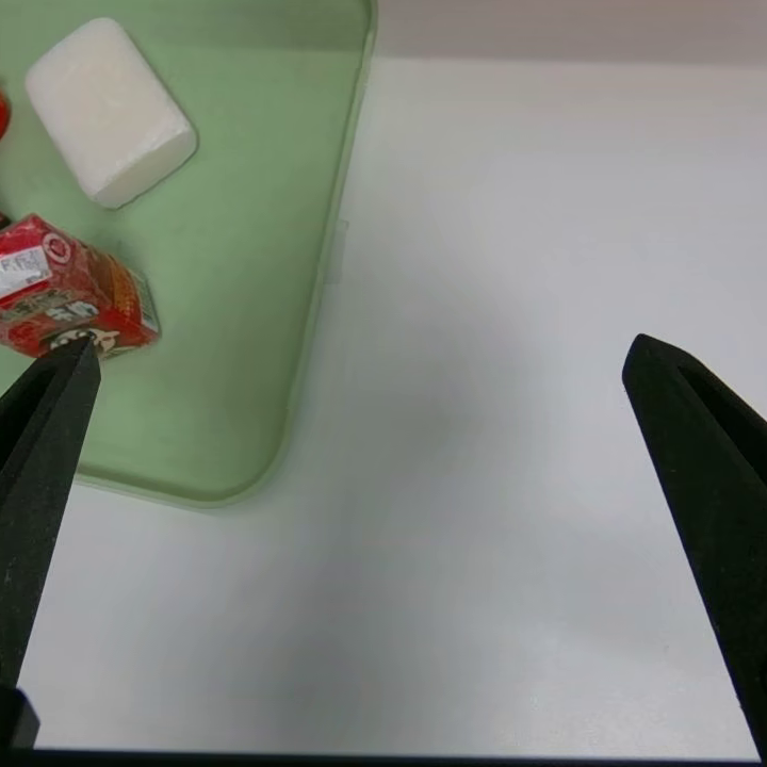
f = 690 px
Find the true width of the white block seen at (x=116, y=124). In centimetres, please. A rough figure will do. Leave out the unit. 6
